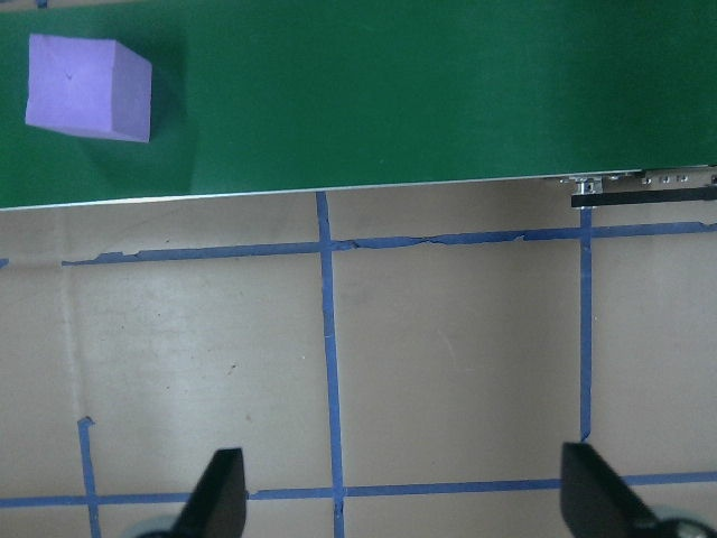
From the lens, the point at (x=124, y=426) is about 51.2 centimeters away.
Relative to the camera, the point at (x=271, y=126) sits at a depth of 40.0 centimeters.
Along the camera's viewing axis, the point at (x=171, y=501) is 52.0 centimeters out.
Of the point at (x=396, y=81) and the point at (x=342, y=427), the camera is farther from the point at (x=342, y=427).
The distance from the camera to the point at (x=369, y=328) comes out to 49.4 centimeters.
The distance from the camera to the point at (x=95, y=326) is 50.1 centimeters.
